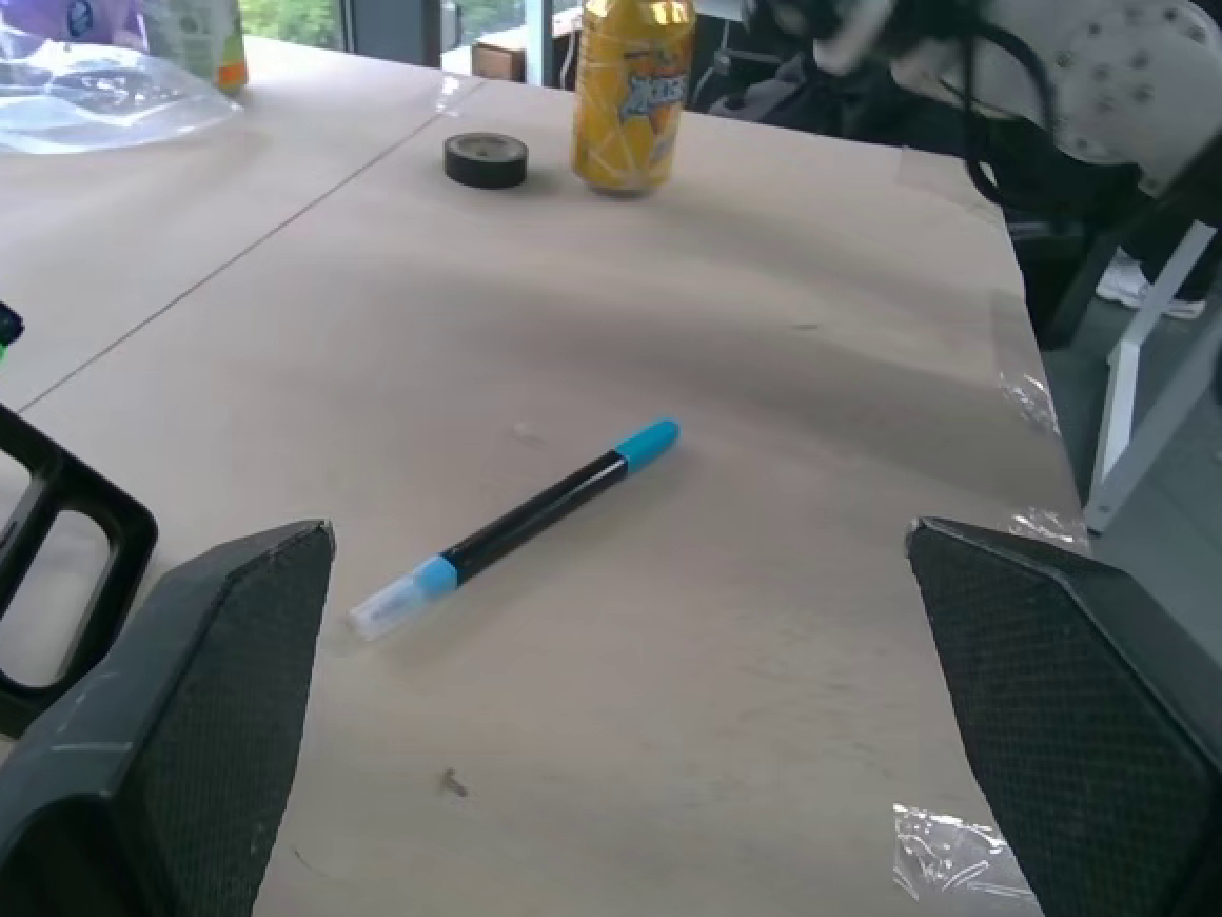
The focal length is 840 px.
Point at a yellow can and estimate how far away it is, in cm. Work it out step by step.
Location: (631, 95)
Edges: (575, 90), (686, 101)
Size in pixels = √((686 − 575)² + (101 − 90)²) = 112 px
Actual size ≈ 6.5 cm
Depth = focal length × actual size / size in pixels = 840 × 6.5 / 112 = 48.8 cm
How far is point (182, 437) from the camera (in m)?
0.29
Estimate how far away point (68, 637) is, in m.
0.22
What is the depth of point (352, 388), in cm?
32.1
